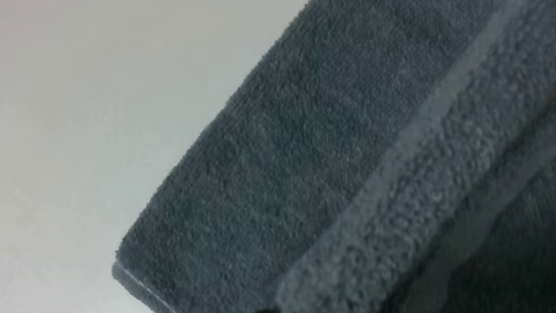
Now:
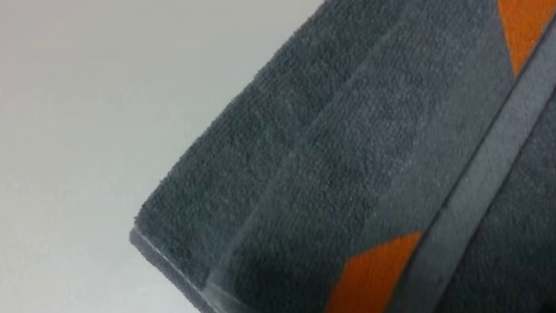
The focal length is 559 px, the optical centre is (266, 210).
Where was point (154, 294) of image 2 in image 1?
[127, 307]
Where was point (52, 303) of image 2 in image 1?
out of view
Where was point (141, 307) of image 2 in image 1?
out of view
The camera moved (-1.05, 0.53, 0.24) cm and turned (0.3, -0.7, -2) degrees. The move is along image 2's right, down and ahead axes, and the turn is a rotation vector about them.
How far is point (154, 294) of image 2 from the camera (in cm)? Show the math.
Same point in image 1: (127, 307)
Lens distortion: small
With the camera's turn undone = (127, 307) rotated by (-0.3, 0.7, 2) degrees = (131, 305)
Parallax in x = 131 − 154 = -23 px
Pixels from centre = 131 − 266 = -135 px
Depth = (focal length × move right − pixels from centre × move ahead) / parallax = (559 × (-1.05) − (-135) × 0.24) / (-23) = (-586.95 − (-32.4)) / (-23) = -554.55 / (-23) = 24.1 cm
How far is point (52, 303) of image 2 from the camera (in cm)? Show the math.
Same point in image 1: out of view, so can't triangulate
Depth by eye ≈ 24.9 cm
